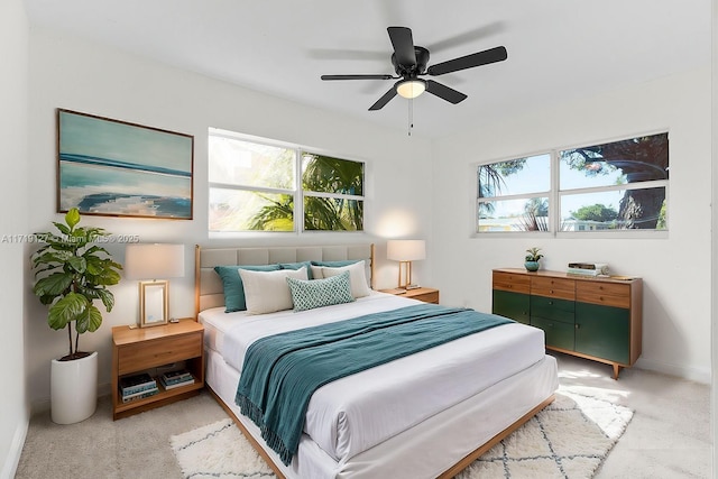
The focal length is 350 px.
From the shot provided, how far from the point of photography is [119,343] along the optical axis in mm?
2354

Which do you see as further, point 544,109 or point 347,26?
point 544,109

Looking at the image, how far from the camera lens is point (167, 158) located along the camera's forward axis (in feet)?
9.77

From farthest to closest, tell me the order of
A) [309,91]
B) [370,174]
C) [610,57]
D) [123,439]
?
[370,174] → [309,91] → [610,57] → [123,439]

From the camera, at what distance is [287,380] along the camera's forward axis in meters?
1.76

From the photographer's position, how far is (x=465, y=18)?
2311mm

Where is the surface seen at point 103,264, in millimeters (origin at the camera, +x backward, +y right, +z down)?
(-2381, -1751, 169)

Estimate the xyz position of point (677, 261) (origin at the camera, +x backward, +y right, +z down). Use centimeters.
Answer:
(-310, 284, 20)

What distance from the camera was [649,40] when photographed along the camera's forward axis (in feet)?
8.41

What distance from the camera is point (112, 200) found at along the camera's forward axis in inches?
107

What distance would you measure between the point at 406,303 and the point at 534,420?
1.32 meters

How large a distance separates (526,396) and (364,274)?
6.18 ft

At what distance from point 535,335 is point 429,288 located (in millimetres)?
2395

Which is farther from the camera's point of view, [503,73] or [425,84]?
[503,73]

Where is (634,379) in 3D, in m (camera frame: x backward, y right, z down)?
(-3.06, 2.43, 1.24)

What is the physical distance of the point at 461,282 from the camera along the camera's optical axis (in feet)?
15.8

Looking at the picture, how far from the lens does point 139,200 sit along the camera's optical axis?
9.29 ft

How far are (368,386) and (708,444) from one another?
7.20 feet

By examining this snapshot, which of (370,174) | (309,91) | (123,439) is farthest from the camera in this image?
(370,174)

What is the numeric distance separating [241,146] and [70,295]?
203 cm

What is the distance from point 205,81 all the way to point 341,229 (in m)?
2.15

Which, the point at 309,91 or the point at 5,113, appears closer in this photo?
the point at 5,113

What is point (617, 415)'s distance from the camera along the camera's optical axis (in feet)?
7.98
